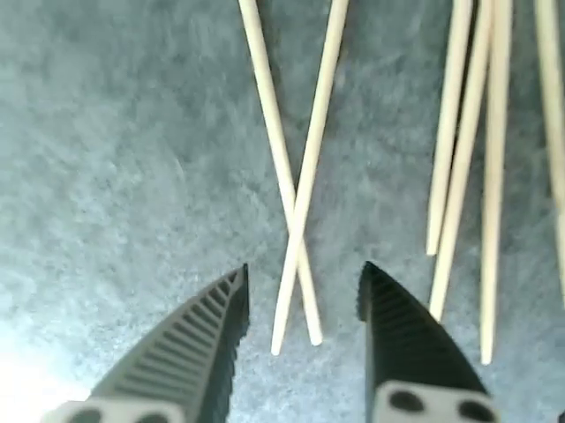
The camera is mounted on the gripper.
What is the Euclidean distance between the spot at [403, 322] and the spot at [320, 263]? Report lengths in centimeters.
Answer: Approx. 8.5 centimeters
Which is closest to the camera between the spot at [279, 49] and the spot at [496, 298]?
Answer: The spot at [279, 49]
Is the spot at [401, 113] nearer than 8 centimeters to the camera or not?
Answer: No
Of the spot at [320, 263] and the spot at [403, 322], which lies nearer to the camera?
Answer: The spot at [403, 322]
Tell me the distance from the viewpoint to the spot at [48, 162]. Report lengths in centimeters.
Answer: Approx. 16.2 centimeters
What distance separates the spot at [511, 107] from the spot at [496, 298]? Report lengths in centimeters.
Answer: Approx. 9.1 centimeters
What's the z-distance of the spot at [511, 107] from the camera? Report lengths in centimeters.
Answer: Approx. 15.7 centimeters
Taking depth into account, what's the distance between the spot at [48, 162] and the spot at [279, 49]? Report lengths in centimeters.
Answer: Approx. 10.3 centimeters
